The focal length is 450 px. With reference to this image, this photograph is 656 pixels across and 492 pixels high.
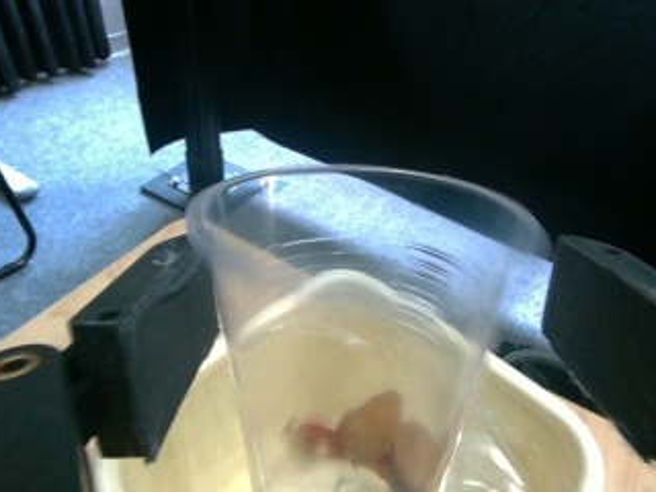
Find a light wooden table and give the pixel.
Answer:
(60, 316)

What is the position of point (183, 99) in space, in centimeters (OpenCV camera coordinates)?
(-40.7, -41.4, 126.4)

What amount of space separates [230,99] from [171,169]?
392 millimetres

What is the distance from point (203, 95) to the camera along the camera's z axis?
4.107 feet

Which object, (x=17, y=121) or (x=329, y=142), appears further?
(x=17, y=121)

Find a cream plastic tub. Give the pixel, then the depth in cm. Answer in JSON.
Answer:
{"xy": [552, 439], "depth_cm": 19.6}

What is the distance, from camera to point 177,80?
1.23m

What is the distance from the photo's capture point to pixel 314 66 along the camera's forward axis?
4.004ft

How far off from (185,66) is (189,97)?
8.6 cm

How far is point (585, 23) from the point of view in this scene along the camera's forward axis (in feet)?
2.84

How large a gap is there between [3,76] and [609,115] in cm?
215.0

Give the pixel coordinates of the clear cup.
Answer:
(357, 308)

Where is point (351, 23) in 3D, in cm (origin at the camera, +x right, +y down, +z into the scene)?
(5.9, -55.5, 110.7)

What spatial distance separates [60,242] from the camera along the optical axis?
4.223 feet

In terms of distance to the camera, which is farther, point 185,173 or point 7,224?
point 185,173

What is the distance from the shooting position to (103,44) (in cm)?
209.3

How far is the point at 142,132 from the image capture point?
176.3cm

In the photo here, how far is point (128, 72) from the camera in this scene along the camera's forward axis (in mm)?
2135

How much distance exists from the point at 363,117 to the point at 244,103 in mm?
397
